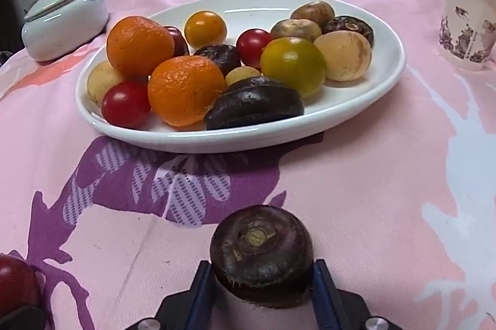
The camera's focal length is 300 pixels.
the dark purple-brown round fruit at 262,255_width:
1.6 inches
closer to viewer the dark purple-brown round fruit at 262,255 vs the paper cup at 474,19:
the dark purple-brown round fruit
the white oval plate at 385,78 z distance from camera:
6.4 inches
